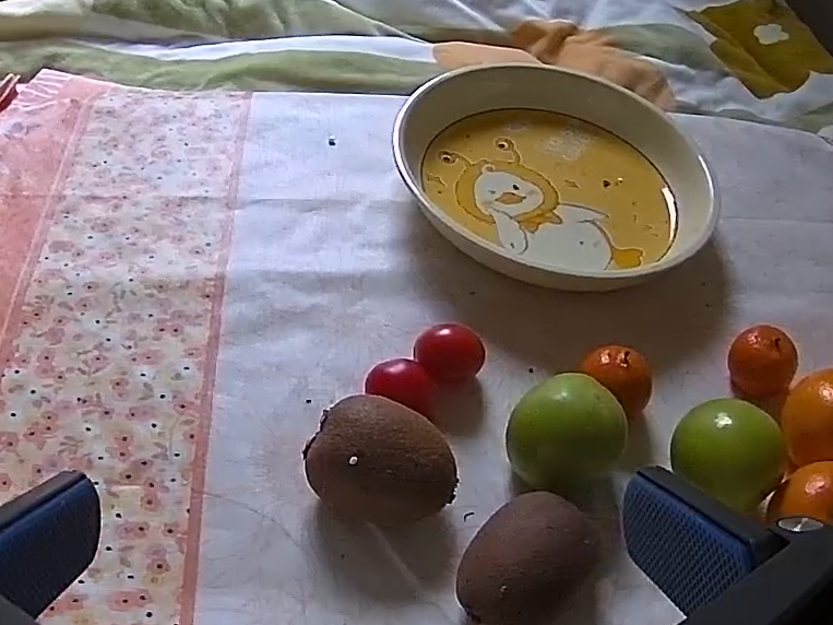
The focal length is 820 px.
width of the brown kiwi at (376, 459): 0.06 m.
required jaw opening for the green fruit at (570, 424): 0.05 m.
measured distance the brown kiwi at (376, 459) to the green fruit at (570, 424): 0.08 m.
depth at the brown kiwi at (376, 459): 0.32 m.
